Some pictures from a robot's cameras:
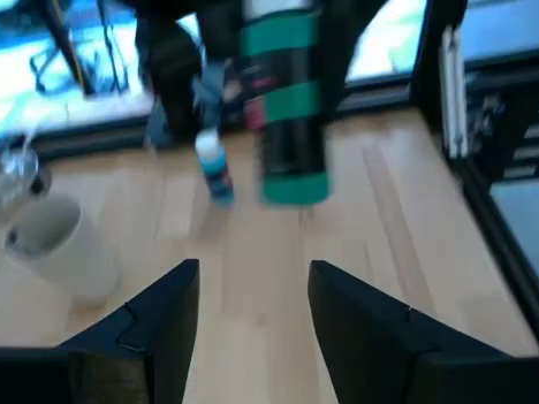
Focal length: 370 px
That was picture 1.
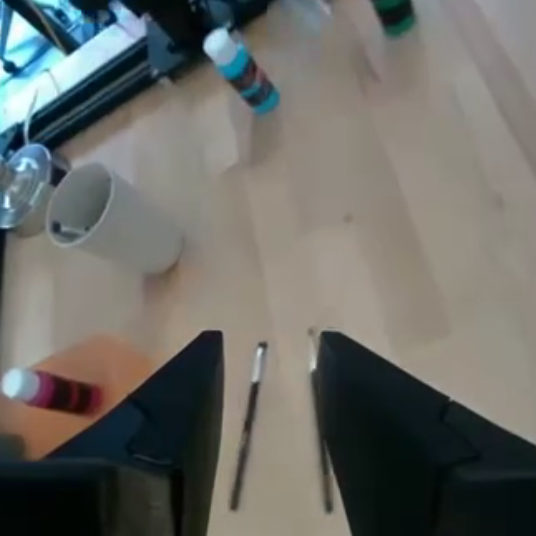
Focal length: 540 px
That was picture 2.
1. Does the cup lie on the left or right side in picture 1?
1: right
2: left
2
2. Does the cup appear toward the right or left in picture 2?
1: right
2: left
2
